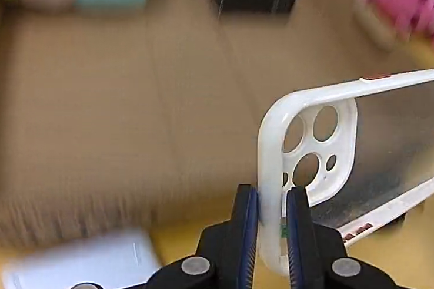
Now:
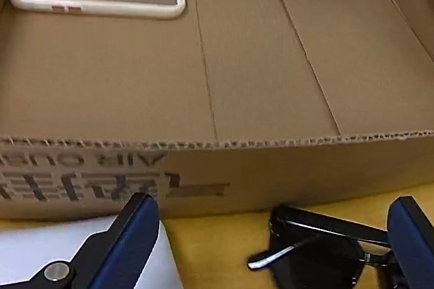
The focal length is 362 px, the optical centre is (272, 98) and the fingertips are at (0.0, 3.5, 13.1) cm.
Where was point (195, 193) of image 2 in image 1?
[171, 213]
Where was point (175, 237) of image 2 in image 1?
[158, 243]
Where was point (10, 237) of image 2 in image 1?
[39, 262]
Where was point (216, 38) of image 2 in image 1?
[169, 78]
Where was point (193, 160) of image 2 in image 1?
[168, 193]
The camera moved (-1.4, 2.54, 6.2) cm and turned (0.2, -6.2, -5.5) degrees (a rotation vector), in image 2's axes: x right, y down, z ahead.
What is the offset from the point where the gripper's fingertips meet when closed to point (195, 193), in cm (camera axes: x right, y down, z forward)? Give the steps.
Match in image 1: (171, 213)
Lens distortion: too large to triangulate
Depth ≈ 15.5 cm
Right of the camera ≈ -3.4 cm
Down from the camera ≈ 4.3 cm
From the fingertips = (right, down, depth) − fingertips = (-3.4, 4.3, 15.5) − (0.0, 3.5, 13.1) = (-3.4, 0.8, 2.4) cm
Is that point where the fingertips would close? no
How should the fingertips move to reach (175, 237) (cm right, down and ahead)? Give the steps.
Match in image 1: (158, 243)
Lens distortion: too large to triangulate
Depth ≈ 17.6 cm
Right of the camera ≈ -5.1 cm
Down from the camera ≈ 7.4 cm
From the fingertips = (right, down, depth) − fingertips = (-5.1, 7.4, 17.6) − (0.0, 3.5, 13.1) = (-5.1, 3.9, 4.5) cm
Is that point where the fingertips would close? no
